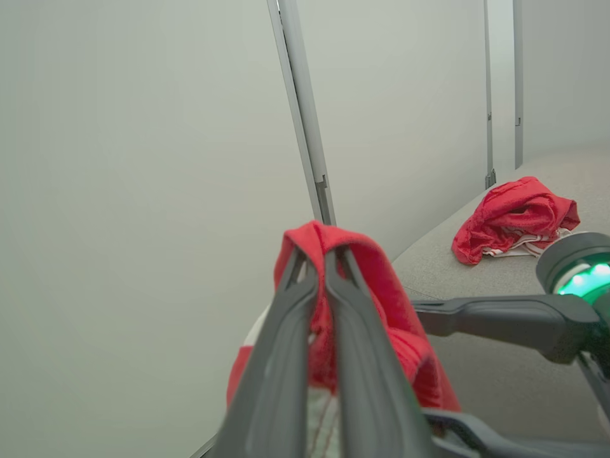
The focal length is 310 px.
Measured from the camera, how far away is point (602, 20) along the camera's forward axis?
92.8 cm

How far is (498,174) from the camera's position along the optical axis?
4.750ft

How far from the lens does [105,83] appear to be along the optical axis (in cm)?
46.6

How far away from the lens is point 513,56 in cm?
120.2

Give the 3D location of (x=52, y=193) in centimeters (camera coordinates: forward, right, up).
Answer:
(44.5, -35.2, 4.9)

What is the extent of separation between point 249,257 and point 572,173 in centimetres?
84.3

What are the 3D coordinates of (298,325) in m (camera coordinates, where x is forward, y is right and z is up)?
(0.070, -0.001, -0.021)

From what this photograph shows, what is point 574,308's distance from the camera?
10.5 cm

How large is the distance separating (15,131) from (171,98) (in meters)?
0.214

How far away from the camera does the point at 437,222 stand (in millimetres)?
1185

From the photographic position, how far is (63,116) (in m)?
0.440

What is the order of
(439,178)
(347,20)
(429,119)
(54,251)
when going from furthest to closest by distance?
1. (439,178)
2. (429,119)
3. (347,20)
4. (54,251)

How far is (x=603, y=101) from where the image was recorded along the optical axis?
1.020m

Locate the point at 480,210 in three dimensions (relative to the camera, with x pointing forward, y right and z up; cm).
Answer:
(50.1, 29.6, 3.0)

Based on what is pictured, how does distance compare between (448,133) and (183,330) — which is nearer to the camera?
(183,330)

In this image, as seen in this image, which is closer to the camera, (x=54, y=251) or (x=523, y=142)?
(x=54, y=251)

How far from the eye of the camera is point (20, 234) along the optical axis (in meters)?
0.429

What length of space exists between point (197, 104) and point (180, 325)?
401 millimetres

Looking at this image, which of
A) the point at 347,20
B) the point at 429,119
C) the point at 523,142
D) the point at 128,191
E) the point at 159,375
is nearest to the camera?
the point at 128,191

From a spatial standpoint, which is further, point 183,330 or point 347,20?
point 347,20

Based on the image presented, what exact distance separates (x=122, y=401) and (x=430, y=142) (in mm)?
1102

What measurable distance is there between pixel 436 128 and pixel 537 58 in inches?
22.32

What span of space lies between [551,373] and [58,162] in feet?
2.337
